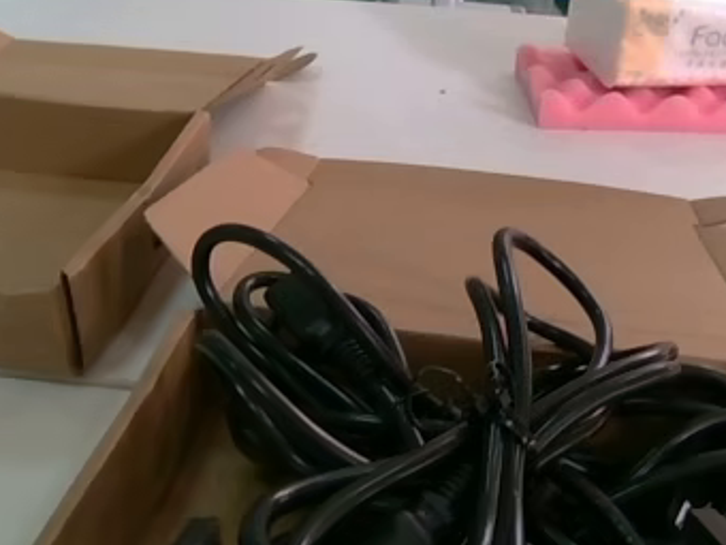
[request] From this vantage point, how far off is the spot at pixel 496,488?
[reply] ~212 mm.
[request] From this vantage point, how far off is the spot at pixel 99,112?
[reply] ~499 mm.
[request] From this vantage point, how far off is the spot at pixel 114,473?
[reply] ~279 mm.
[request] From this vantage point, how far off is the spot at pixel 54,372?
[reply] ~378 mm.
